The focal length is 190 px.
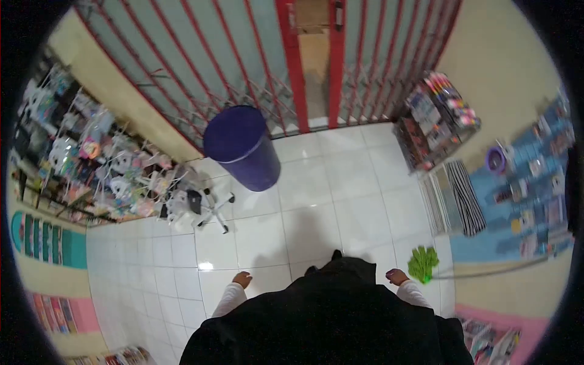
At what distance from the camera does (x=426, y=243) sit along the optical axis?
45.08 inches

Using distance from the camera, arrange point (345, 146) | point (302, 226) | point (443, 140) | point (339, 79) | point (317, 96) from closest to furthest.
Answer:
point (443, 140) → point (339, 79) → point (302, 226) → point (345, 146) → point (317, 96)

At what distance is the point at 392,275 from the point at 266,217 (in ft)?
3.285

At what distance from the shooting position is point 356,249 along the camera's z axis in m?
1.242

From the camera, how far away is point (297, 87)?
1099 mm

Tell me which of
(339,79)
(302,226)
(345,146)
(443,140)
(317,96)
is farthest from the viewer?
(317,96)

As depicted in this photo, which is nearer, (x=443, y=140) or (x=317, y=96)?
(x=443, y=140)

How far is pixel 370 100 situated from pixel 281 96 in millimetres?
703

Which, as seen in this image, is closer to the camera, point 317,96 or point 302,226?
point 302,226

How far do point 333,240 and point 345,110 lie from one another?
1014 millimetres

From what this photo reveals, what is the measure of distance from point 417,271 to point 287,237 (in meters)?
1.049

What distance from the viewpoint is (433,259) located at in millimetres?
1094

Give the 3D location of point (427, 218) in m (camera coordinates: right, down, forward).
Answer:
(1.085, 0.235, 1.217)

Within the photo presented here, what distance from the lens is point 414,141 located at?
1183mm

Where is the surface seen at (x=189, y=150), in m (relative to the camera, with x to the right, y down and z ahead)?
(-0.916, -0.338, 1.447)

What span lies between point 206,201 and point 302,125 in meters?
0.971

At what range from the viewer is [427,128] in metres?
0.916

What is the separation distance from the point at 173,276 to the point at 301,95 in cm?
186.4

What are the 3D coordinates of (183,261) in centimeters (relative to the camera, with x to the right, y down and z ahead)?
(-96.2, 63.5, 135.6)

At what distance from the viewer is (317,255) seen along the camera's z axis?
1.250 m

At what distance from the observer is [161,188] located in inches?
27.52

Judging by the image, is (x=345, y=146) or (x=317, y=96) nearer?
(x=345, y=146)

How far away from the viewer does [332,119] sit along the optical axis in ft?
4.693
